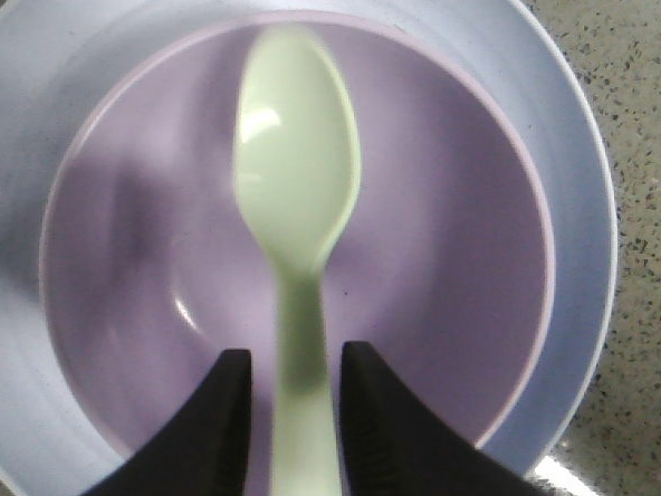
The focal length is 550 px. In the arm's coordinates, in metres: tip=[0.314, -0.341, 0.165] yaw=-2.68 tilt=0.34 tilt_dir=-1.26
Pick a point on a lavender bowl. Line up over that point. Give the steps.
Lavender bowl: pixel (155, 278)
Where the gripper would land: (294, 379)
Gap right in the picture ≈ -0.042 m
Gap up in the picture ≈ 0.014 m
Picture right, in the arm's axes = (cos(yaw), sin(yaw)) = (cos(-2.68), sin(-2.68)) = (-0.895, -0.445)
Picture up, in the arm's axes = (-sin(yaw), cos(yaw)) = (0.445, -0.895)
Move = gap right × picture right + gap up × picture up = -0.042 × (-0.895, -0.445) + 0.014 × (0.445, -0.895) = (0.044, 0.006) m
Goal = tip + move = (0.314, -0.341) + (0.044, 0.006) = (0.358, -0.335) m
Length of the move = √(0.044² + 0.006²) = 0.044 m
Lined up before moving (within 0.02 m)? 0.044 ≥ 0.02, so no
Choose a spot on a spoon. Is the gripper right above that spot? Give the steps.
Spoon: pixel (297, 150)
Where the gripper would land: (294, 379)
Gap right in the picture ≈ 0.003 m
Gap up in the picture ≈ 0.055 m
Picture right, in the arm's axes = (cos(yaw), sin(yaw)) = (cos(-2.68), sin(-2.68)) = (-0.895, -0.445)
Picture up, in the arm's axes = (-sin(yaw), cos(yaw)) = (0.445, -0.895)
Move = gap right × picture right + gap up × picture up = 0.003 × (-0.895, -0.445) + 0.055 × (0.445, -0.895) = (0.022, -0.051) m
Goal = tip + move = (0.314, -0.341) + (0.022, -0.051) = (0.336, -0.392) m
Length of the move = √(0.022² + (-0.051)²) = 0.056 m
Lined up (within 0.02 m)? 0.056 ≥ 0.02, so no
